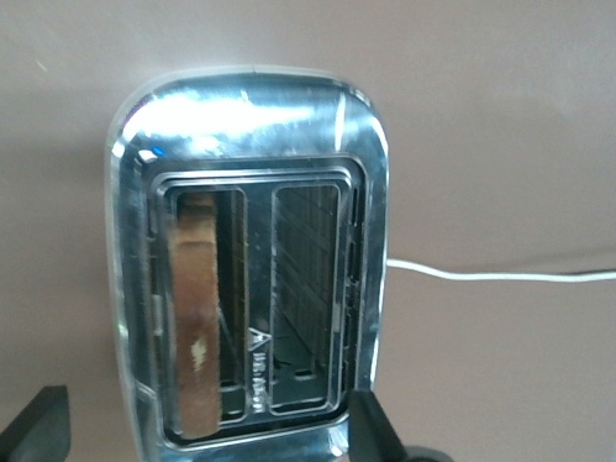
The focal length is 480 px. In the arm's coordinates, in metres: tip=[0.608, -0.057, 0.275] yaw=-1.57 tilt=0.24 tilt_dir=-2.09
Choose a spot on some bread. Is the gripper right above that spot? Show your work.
Bread: at (194, 311)
Spot straight below the gripper: (192, 323)
Gap right in the picture ≈ 0.001 m
Gap up in the picture ≈ 0.006 m
Picture right, in the arm's axes = (cos(yaw), sin(yaw)) = (cos(-1.57), sin(-1.57)) = (0.001, -1.000)
Picture up, in the arm's axes = (-sin(yaw), cos(yaw)) = (1.000, 0.001)
Move = gap right × picture right + gap up × picture up = 0.001 × (0.001, -1.000) + 0.006 × (1.000, 0.001) = (0.006, -0.001) m
New position = tip + move = (0.608, -0.057) + (0.006, -0.001) = (0.614, -0.058) m
Length of the move = √(0.006² + (-0.001)²) = 0.006 m
Lined up (within 0.02 m)? 0.006 < 0.02, so yes
